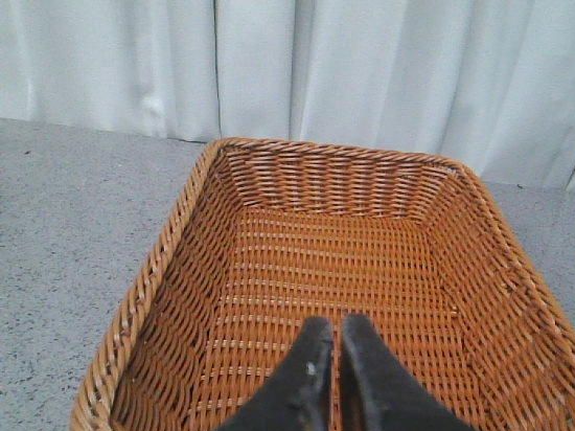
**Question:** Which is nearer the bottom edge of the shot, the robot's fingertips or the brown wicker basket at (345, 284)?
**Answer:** the robot's fingertips

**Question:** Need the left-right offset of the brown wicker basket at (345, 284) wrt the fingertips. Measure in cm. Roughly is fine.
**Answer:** right: 1

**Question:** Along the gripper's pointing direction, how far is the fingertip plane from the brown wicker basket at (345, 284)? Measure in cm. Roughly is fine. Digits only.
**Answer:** 25

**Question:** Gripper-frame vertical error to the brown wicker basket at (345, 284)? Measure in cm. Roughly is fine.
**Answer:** down: 10

